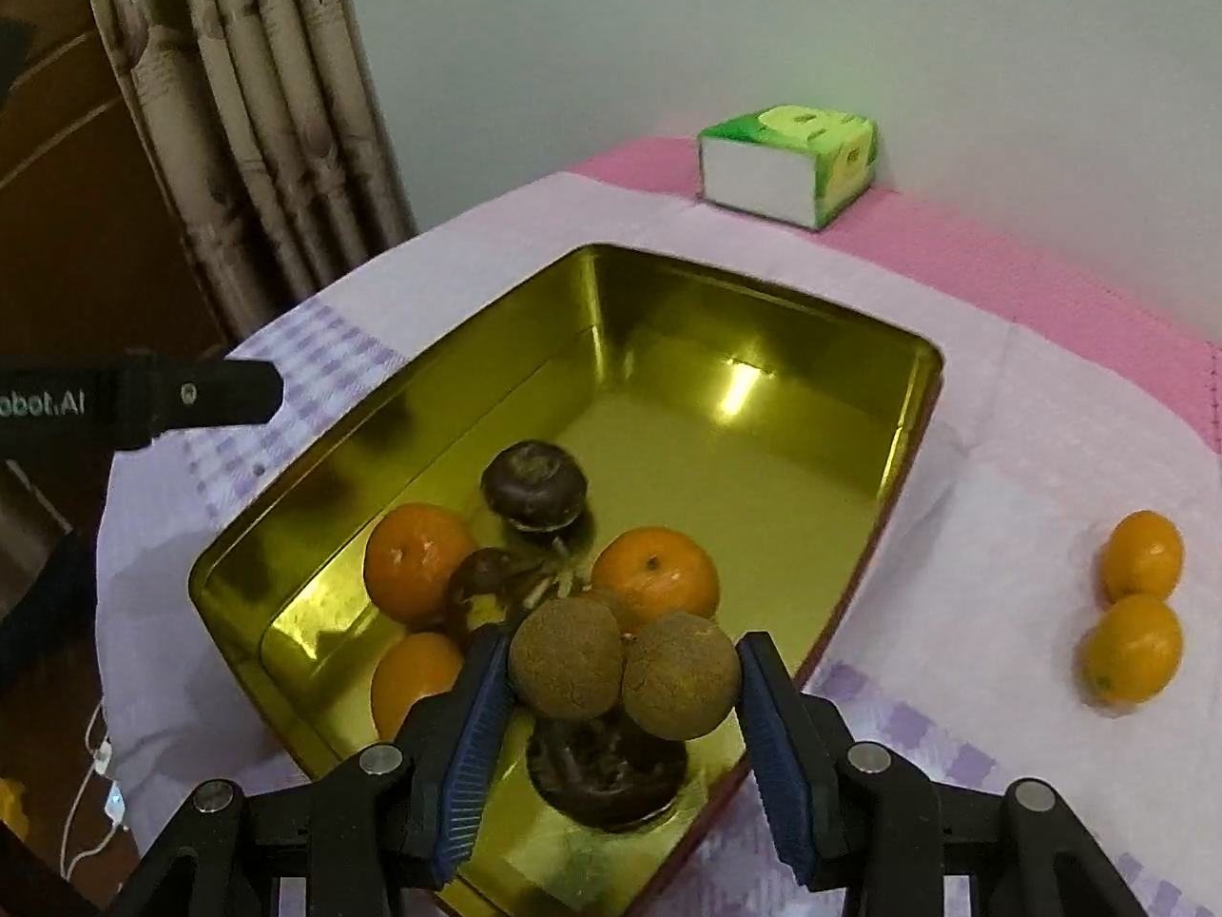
Q: If a robot asked for the rightmost of the orange near (416,544) and the dark brown round fruit near (680,686) picked the orange near (416,544), did it make a mistake? Answer in JSON.
A: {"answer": "yes"}
Q: If a sensor reports each object's distance from the lens in meters, which reading would be lower, the orange near (416,544) or the dark brown round fruit near (680,686)? Answer in JSON.
A: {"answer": "the dark brown round fruit"}
Q: Does a push to the right in the image carry the dark brown round fruit near (680,686) away from or toward the orange near (416,544)? Answer in JSON.
A: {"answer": "away from"}
